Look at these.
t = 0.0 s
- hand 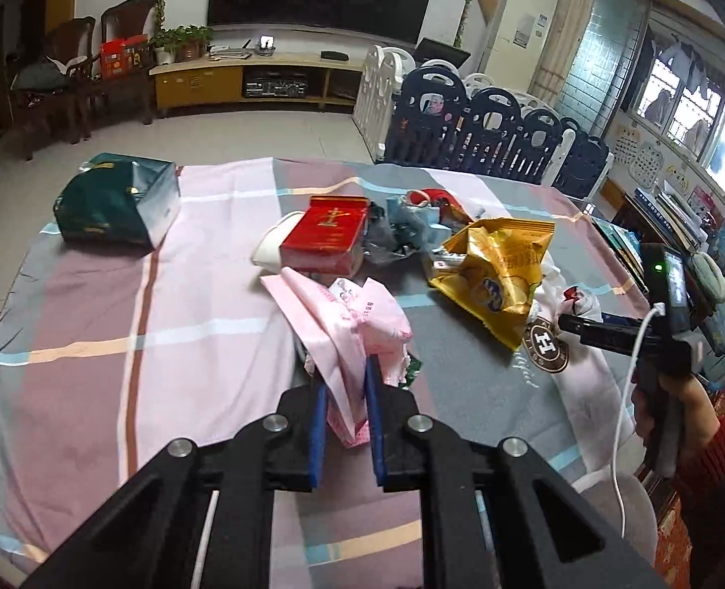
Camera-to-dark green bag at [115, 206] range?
24.0 centimetres
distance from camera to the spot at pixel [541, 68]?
185.1 centimetres
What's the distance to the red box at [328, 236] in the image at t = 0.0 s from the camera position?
24.1 centimetres
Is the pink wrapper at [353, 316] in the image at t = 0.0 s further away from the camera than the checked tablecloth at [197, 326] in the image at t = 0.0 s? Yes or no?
No
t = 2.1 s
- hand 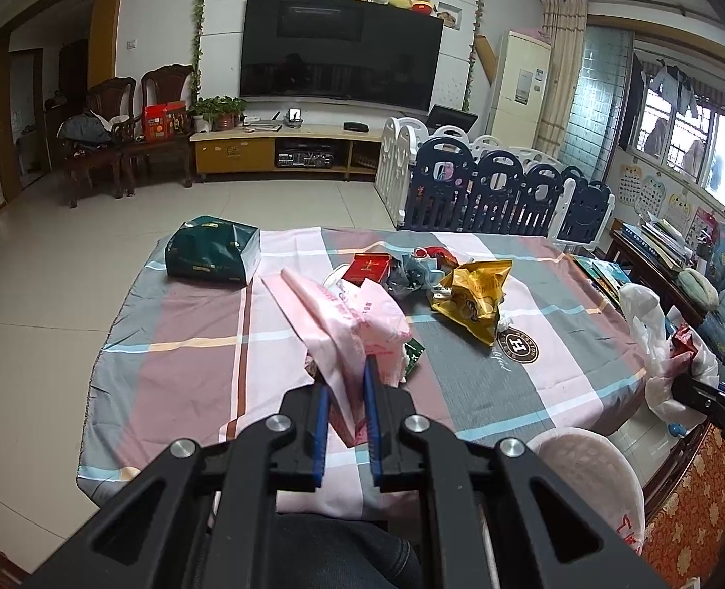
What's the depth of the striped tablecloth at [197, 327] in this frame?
40.0 centimetres
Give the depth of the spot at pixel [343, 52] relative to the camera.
196.8 centimetres
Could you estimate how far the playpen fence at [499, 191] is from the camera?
168.6 centimetres
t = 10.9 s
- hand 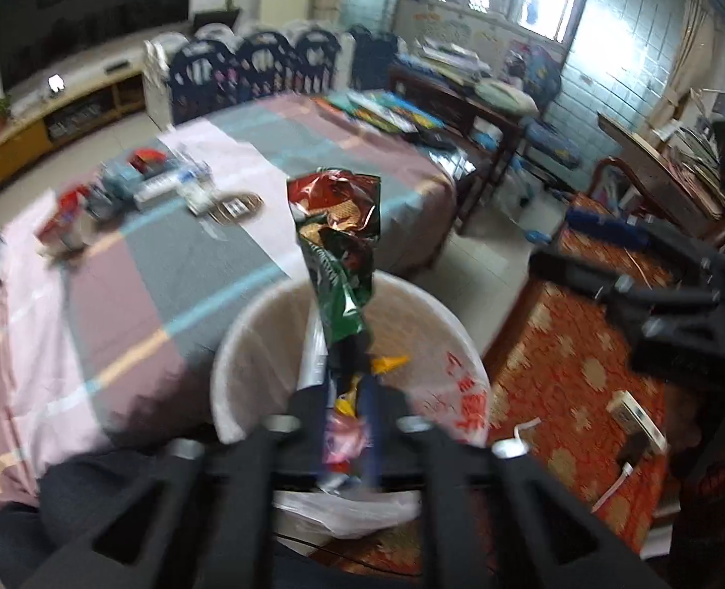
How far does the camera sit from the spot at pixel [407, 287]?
37.3 centimetres
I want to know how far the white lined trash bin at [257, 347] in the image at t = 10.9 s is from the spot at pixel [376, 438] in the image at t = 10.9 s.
26.9 centimetres
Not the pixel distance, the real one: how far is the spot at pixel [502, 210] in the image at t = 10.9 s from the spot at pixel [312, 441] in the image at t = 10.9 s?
163.4 centimetres
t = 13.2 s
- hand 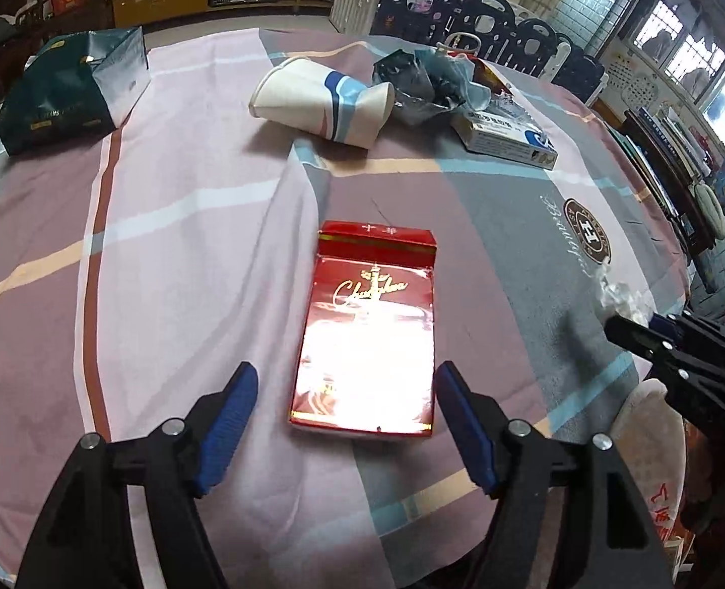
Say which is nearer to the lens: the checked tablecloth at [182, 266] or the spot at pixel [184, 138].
The checked tablecloth at [182, 266]
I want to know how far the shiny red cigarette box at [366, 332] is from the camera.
12.6 centimetres
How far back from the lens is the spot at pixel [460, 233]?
20.1 centimetres
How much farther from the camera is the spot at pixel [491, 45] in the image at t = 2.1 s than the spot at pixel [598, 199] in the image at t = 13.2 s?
178.3 centimetres
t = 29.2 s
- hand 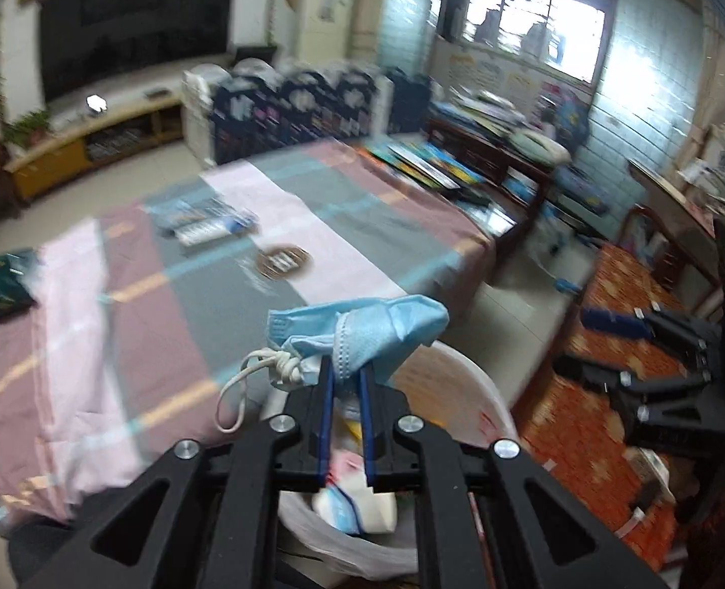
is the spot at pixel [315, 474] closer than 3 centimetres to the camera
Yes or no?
No
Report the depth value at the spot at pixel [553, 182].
87.2 centimetres
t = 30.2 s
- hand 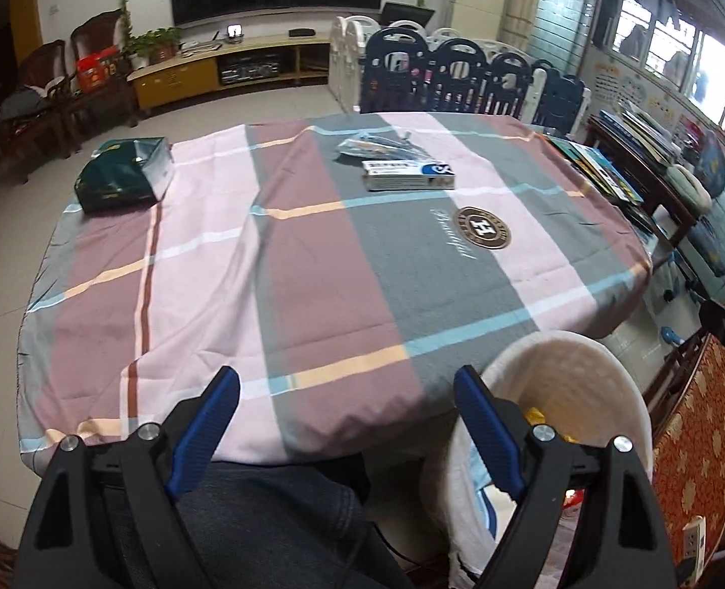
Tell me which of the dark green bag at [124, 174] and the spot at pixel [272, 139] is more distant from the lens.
The spot at pixel [272, 139]
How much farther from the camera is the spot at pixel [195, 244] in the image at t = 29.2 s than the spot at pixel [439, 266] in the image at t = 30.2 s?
11.9 centimetres
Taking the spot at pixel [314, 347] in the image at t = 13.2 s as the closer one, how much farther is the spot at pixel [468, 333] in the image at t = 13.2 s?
5.0 centimetres
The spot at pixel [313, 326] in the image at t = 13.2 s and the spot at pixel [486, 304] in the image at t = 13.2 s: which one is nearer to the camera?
The spot at pixel [313, 326] in the image at t = 13.2 s
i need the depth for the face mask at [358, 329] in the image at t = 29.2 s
11.9 centimetres
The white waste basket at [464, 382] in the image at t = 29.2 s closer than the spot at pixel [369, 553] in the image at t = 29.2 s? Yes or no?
No
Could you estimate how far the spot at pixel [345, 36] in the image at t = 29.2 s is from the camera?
203.6 centimetres
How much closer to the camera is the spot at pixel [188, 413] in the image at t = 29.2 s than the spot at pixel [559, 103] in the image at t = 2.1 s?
180.0 centimetres
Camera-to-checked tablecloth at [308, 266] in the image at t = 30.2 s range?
31.8 centimetres
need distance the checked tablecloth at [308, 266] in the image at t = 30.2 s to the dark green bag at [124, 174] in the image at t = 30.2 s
31.0 centimetres
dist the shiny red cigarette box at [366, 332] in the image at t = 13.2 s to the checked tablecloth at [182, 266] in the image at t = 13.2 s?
10.2 centimetres
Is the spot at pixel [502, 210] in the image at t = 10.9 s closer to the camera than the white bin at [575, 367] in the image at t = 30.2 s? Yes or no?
No
